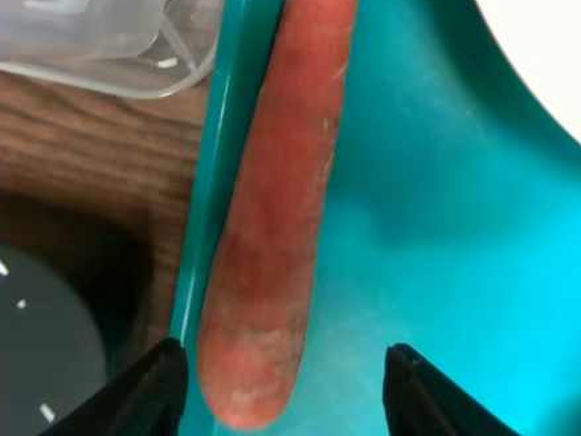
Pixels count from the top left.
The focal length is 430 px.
Q: Quick one: lateral offset from the jaws to the teal tray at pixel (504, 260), in cm? Answer in JSON. Positive means right.
A: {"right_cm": 6.2}
Q: Where along the depth axis is the teal tray, counting from the camera, in cm? Answer in JSON.
A: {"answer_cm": 12.0}
